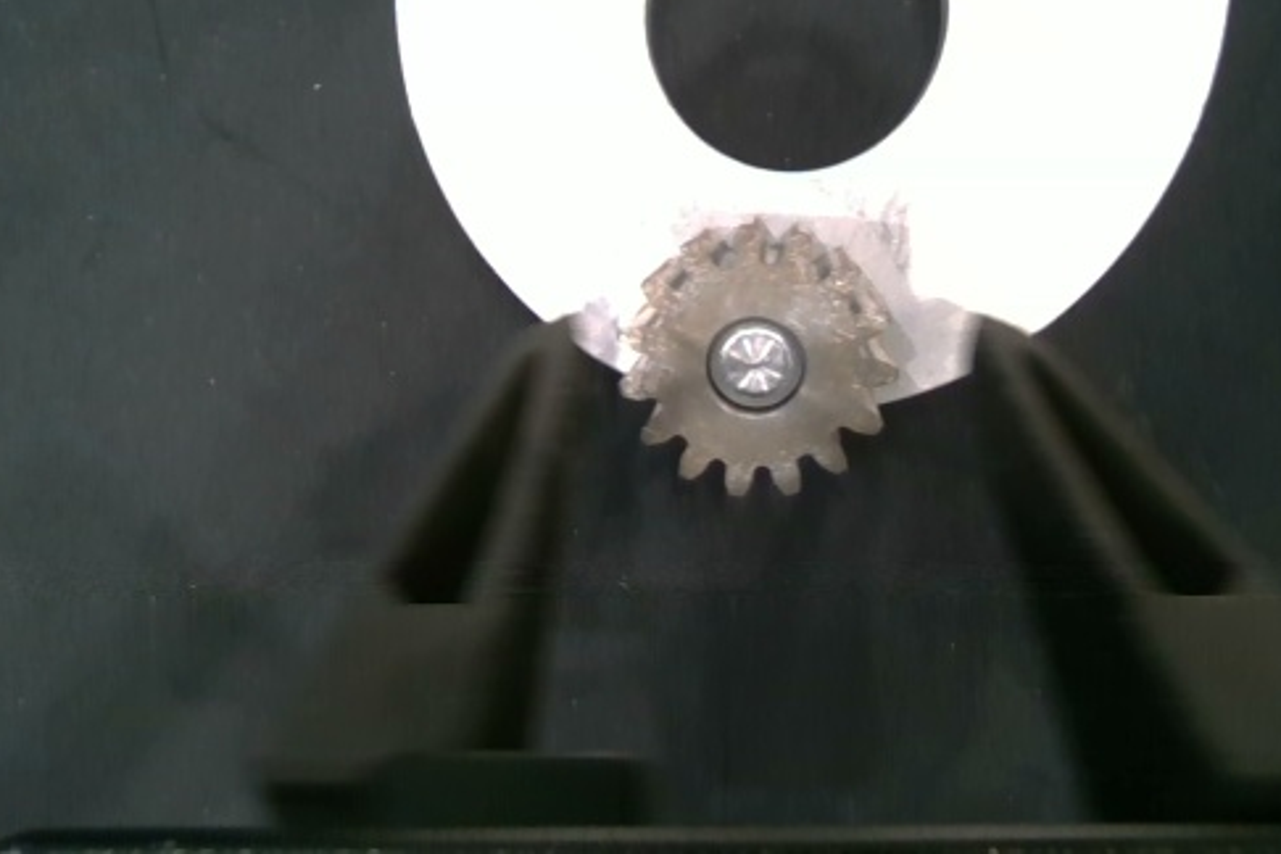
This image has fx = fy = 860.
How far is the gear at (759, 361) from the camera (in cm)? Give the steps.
True size ≈ 3.5 cm
Edge pixels: (725, 466), (803, 231)
Size in the image = √((803 - 725)² + (466 - 231)²) = 248 px
Depth = focal length × true size / size in the image = 860 × 3.5 / 248 = 12.1 cm
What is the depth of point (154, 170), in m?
0.167
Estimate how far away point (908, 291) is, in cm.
14.9
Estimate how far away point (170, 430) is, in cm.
18.2
